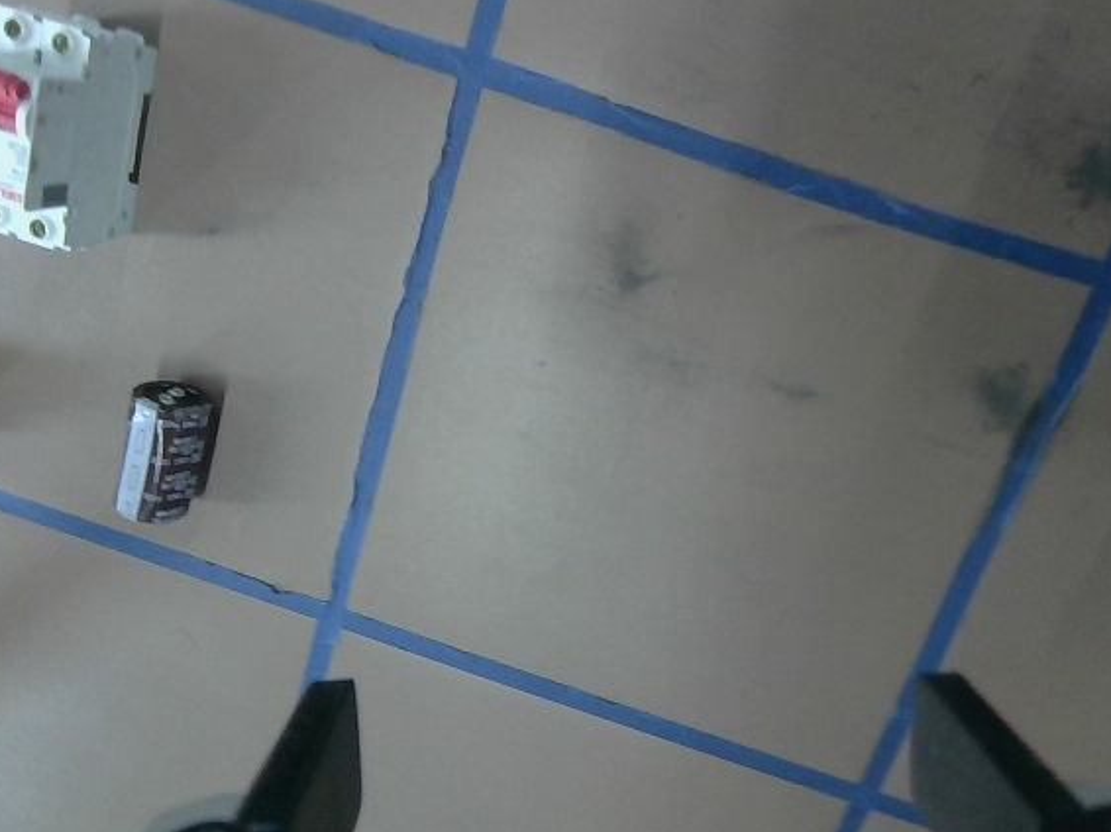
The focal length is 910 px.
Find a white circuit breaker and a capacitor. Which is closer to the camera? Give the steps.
White circuit breaker: pixel (38, 118), depth ≈ 29.1 cm
Capacitor: pixel (173, 416), depth ≈ 35.5 cm
Comparison: 29.1 < 35.5
Answer: white circuit breaker
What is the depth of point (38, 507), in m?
0.403
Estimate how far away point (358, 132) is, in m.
0.344
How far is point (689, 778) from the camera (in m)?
0.398
